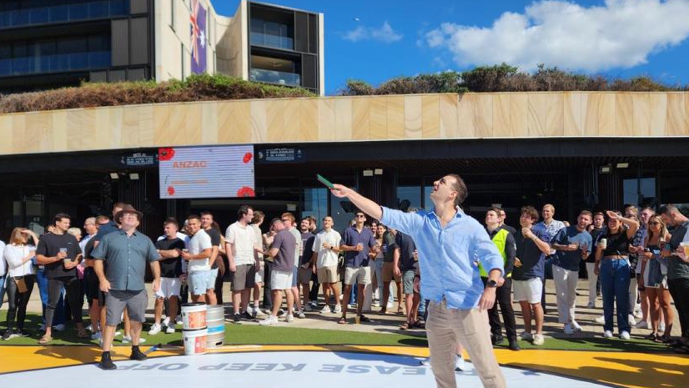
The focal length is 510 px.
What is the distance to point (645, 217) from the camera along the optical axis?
23.5ft

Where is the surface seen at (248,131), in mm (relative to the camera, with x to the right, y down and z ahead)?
(-2742, -1803, 14949)

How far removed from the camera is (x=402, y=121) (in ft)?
47.0

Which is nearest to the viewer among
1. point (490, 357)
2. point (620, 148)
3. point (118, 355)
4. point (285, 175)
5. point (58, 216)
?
point (490, 357)

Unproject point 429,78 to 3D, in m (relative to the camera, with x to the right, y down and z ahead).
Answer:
(2.78, -3.77, 16.76)

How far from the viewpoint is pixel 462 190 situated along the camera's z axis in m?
3.66

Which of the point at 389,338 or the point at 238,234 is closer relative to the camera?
the point at 389,338

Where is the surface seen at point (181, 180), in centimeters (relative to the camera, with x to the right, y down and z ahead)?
(-476, -39, 1527)

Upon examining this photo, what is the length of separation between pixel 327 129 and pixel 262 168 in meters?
3.26

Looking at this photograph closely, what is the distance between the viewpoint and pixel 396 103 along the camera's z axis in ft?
47.1

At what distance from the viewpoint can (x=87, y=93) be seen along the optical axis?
1744 cm

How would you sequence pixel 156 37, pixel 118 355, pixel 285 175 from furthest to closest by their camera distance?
1. pixel 156 37
2. pixel 285 175
3. pixel 118 355

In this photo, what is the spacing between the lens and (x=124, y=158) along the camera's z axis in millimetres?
15759

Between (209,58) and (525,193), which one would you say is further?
(209,58)

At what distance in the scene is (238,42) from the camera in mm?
38912

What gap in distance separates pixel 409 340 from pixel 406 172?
10848 mm

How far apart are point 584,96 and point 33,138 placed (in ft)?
53.1

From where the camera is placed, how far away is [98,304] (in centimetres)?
767

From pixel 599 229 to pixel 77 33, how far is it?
104 feet

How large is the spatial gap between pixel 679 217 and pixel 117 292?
6.74 m

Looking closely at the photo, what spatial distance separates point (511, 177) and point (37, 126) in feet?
50.9

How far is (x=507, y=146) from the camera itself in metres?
14.2

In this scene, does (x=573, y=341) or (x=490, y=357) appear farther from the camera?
(x=573, y=341)
